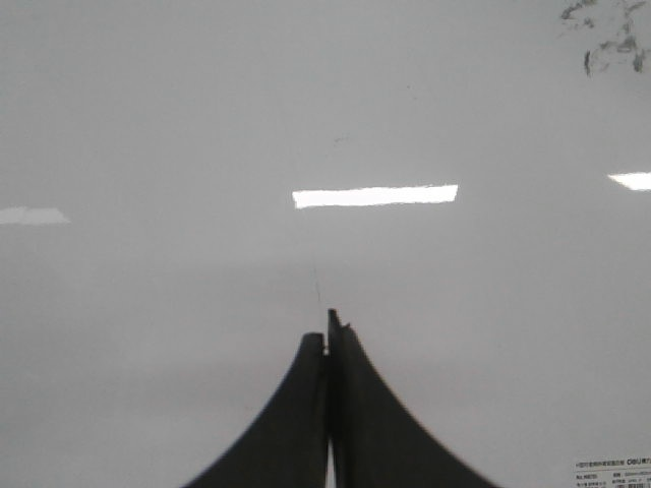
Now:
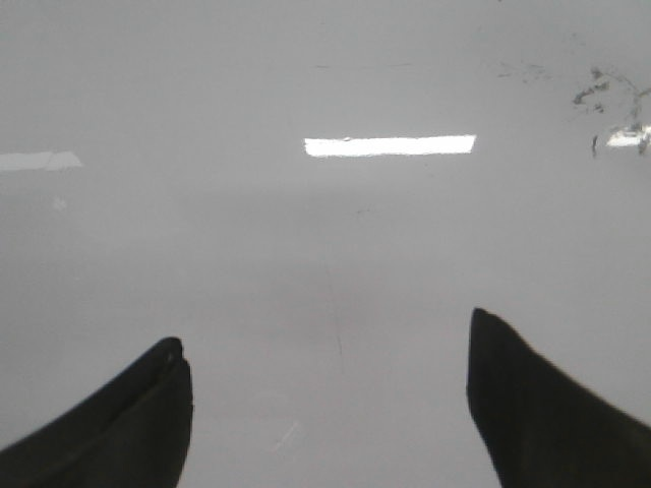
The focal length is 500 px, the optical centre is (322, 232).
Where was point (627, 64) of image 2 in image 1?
out of view
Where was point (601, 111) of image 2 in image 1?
[591, 26]
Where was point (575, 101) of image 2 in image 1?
[563, 16]
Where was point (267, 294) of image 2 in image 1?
[235, 239]
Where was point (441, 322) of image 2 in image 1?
[433, 265]
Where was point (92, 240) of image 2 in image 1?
[37, 183]
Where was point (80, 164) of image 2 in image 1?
[28, 98]
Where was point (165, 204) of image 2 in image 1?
[120, 140]
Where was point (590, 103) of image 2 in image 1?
[579, 18]
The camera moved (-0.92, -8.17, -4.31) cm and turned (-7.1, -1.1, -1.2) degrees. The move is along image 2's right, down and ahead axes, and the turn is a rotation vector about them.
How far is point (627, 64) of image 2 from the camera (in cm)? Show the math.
Same point in image 1: out of view, so can't triangulate
Depth ≈ 33.2 cm
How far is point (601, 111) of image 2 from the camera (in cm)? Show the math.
Same point in image 1: (591, 26)
Lens distortion: small
With the camera's turn undone = (591, 26) rotated by (7.1, 1.1, 1.2) degrees = (626, -47)
Shift in y = -47 - 111 = -158 px
Pixels from centre = -47 - 232 = -279 px
Depth = (focal length * move down - pixels from centre * move ahead) / shift = (500 * (-8.17) - (-279) * (-4.31)) / (-158) = (-4085 - 1202.49) / (-158) = -5287.49 / (-158) = 33.5 cm
